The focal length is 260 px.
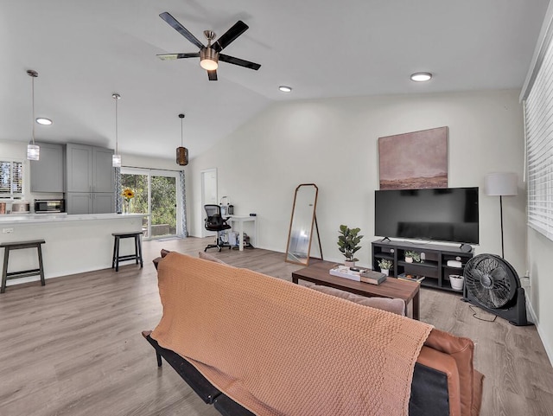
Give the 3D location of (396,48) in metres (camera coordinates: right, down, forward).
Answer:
(1.10, -1.47, 2.43)

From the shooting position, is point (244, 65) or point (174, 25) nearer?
point (174, 25)

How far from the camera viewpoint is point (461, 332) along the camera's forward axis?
2336mm

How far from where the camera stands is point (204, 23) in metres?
2.65

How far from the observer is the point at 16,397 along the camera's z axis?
63.7 inches

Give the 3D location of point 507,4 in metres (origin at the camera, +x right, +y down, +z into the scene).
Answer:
(1.48, -1.30, 1.69)

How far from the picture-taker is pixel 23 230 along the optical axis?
3689 millimetres

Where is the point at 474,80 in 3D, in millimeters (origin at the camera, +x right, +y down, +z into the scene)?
(2199, -1418, 2920)

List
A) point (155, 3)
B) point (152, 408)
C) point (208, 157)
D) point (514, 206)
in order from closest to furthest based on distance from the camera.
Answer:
point (152, 408) < point (155, 3) < point (514, 206) < point (208, 157)

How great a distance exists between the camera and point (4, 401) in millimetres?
1582

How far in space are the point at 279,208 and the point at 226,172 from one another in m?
2.00

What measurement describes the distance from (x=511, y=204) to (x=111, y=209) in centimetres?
731

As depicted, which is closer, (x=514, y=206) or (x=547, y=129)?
(x=547, y=129)

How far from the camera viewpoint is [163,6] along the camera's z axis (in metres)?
2.47

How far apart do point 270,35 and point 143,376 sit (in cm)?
308

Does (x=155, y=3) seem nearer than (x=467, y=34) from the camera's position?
No

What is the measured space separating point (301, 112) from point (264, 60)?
203cm

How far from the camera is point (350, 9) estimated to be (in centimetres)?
199

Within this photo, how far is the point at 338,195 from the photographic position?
4660mm

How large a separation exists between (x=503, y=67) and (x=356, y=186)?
2300mm

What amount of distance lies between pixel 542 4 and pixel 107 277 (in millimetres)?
5325

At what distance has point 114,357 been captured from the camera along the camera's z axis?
201cm

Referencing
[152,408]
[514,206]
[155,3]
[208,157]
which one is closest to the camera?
[152,408]
